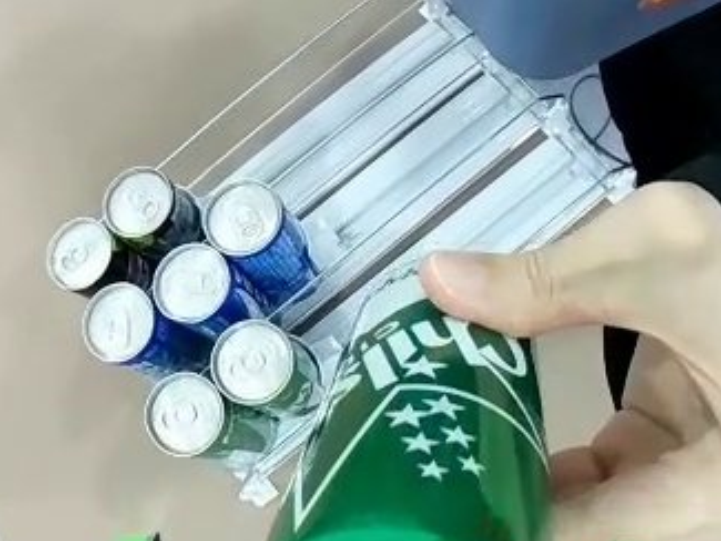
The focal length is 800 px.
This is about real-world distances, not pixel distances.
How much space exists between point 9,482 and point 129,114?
13.56 inches

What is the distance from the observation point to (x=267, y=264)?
51.9 cm

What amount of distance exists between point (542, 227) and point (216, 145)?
0.928 ft

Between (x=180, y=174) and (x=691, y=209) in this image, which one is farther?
(x=180, y=174)

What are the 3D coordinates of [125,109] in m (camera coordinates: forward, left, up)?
(0.702, 0.214, 0.150)

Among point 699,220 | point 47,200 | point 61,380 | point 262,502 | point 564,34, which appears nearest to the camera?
point 699,220

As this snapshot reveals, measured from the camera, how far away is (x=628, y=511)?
20.0cm

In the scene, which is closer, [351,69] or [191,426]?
[191,426]

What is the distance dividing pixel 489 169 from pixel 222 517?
1.130 feet

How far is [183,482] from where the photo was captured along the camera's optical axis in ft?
1.982

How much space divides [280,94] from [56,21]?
26.8cm

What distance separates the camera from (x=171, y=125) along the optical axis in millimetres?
689

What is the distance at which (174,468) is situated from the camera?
1.994ft

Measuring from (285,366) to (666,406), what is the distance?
0.279m

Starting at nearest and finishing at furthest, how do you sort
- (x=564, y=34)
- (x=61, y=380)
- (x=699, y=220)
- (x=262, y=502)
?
(x=699, y=220) < (x=564, y=34) < (x=262, y=502) < (x=61, y=380)

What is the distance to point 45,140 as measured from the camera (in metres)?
0.710

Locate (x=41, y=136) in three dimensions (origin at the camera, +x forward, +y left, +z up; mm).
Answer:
(712, 302, 131)

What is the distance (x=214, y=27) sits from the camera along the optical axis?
0.709 m

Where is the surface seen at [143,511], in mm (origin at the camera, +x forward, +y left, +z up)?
(603, 175, -191)

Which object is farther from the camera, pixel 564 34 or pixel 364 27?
pixel 364 27

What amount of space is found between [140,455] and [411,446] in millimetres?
517

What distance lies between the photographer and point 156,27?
72.1 cm

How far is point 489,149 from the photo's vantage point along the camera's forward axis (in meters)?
0.631
